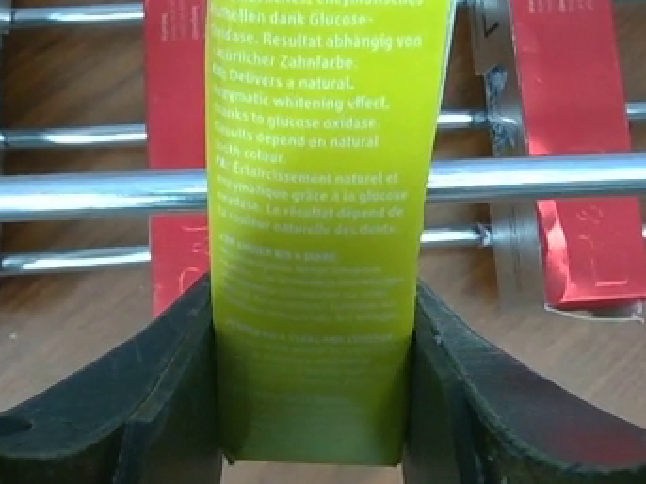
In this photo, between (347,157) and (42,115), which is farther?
(42,115)

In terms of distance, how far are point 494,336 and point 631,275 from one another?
8.9 centimetres

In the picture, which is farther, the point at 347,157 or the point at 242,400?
the point at 242,400

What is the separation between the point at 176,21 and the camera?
0.280 m

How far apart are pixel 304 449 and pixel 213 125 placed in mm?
57

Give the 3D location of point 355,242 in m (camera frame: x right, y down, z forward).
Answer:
(0.005, 0.000, 0.107)

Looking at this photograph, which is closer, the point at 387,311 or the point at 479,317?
the point at 387,311

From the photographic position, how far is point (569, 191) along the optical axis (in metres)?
0.168

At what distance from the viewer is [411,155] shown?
10.2cm

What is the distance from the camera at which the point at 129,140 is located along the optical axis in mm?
330

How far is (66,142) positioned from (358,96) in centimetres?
26.2

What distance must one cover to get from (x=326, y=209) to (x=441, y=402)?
1.22 inches

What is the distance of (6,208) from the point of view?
16.4cm

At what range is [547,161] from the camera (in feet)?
0.550

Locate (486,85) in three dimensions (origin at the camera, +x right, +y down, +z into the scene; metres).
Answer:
(0.071, -0.068, 0.319)

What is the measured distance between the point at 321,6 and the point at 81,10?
11.07 inches

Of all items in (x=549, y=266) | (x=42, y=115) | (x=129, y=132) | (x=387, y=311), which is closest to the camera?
(x=387, y=311)

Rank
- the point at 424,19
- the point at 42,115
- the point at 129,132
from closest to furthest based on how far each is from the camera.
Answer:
1. the point at 424,19
2. the point at 129,132
3. the point at 42,115

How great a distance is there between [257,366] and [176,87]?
184mm

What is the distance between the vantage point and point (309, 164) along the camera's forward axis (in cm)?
10.2

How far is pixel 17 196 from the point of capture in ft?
0.535

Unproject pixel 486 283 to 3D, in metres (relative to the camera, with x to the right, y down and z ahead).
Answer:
(0.077, 0.019, 0.350)

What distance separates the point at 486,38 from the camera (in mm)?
313
